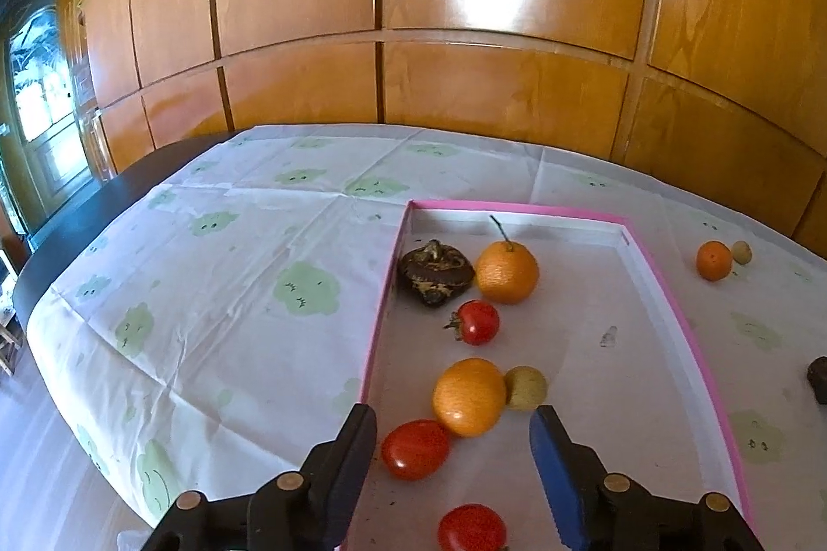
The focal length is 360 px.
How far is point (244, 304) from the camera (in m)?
0.230
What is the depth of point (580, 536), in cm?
6.4
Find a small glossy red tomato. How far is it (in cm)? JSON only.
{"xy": [472, 533], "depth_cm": 12.0}
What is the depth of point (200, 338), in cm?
20.6
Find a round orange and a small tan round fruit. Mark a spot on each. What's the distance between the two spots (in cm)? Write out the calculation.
Round orange: at (469, 399), depth ~ 15.3 cm
Small tan round fruit: at (527, 388), depth ~ 16.7 cm
Gap in the image plane ~ 2.9 cm
Depth gap = 16.7 - 15.3 = 1.4 cm
Total distance = sqrt(gap in the image plane**2 + depth gap**2) = sqrt(2.9**2 + 1.4**2) = 3.2 cm
